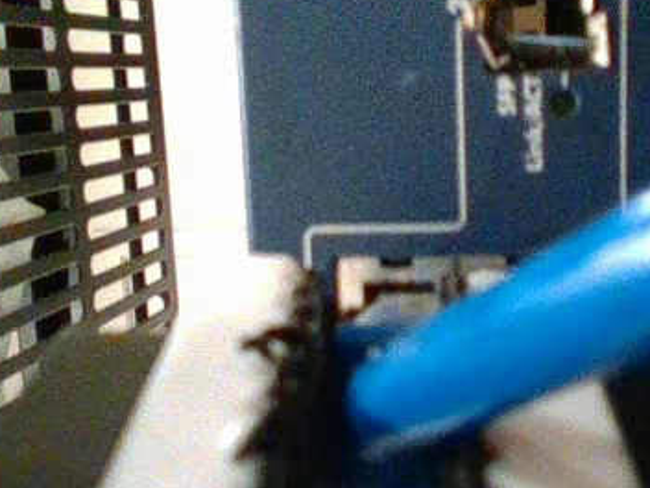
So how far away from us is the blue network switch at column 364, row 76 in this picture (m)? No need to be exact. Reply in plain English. 0.11 m from the camera.
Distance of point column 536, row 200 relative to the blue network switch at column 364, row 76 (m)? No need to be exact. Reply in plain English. I get 0.02 m.
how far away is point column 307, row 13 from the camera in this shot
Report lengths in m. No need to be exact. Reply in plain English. Close to 0.11 m.
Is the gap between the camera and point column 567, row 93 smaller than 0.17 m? yep
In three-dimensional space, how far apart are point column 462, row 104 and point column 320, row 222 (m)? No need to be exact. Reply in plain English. Roughly 0.02 m in a straight line.
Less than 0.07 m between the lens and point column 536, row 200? nope
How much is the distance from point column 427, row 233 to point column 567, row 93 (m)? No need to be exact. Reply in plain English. My estimate is 0.02 m.
